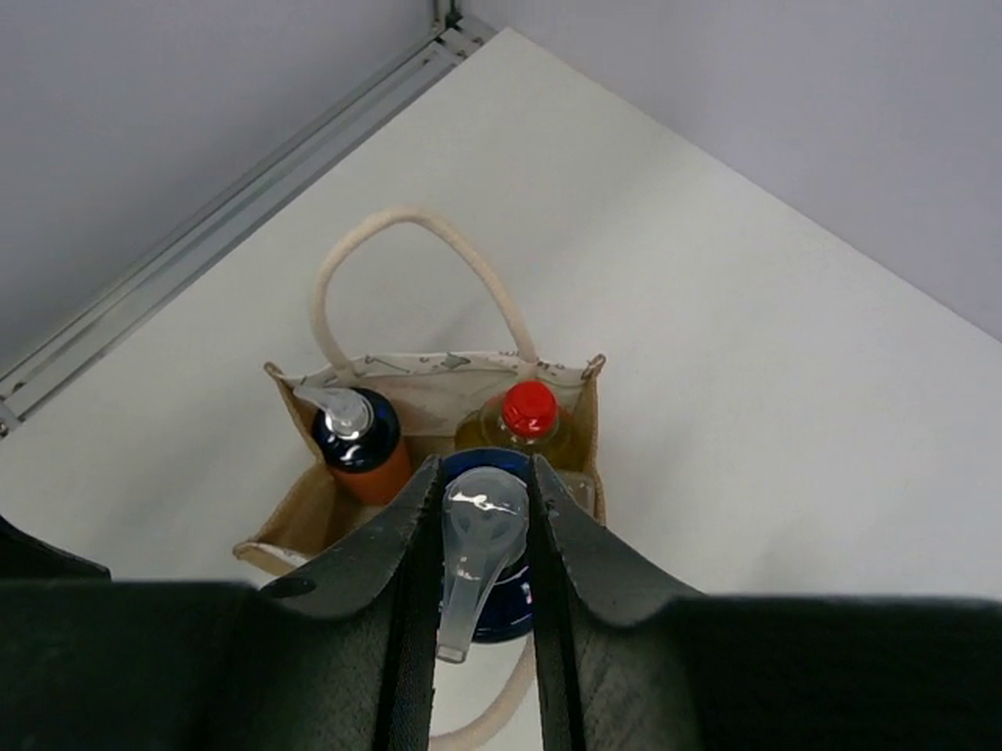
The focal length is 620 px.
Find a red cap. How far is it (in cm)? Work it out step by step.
Position in the image: (529, 410)
Edge pixels: (503, 409), (558, 409)
Apparent size = 558 - 503 = 55 px
Real size: about 2.9 cm
Distance from the camera = focal length * real size / apparent size = 620 * 2.9 / 55 = 32.7 cm
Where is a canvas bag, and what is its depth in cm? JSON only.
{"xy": [432, 390], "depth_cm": 43.2}
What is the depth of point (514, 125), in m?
0.66
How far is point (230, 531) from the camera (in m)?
0.49
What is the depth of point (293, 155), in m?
0.66
